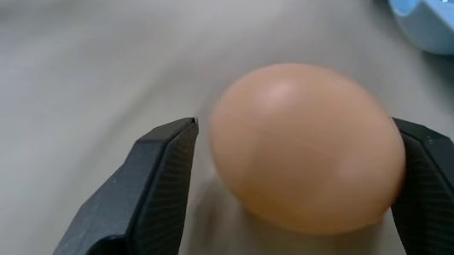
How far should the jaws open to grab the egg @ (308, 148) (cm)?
Somewhere near 4.5 cm.
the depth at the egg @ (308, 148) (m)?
0.071 m from the camera.
